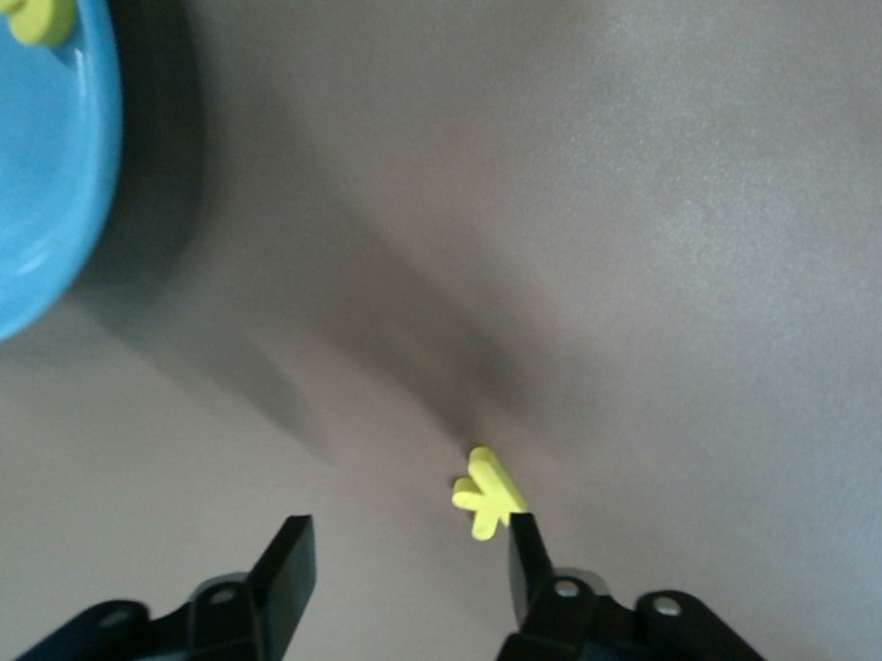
Q1. Is the blue plate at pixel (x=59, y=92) inside 8 centimetres of the manipulator's finger tips? (yes/no)
A1. no

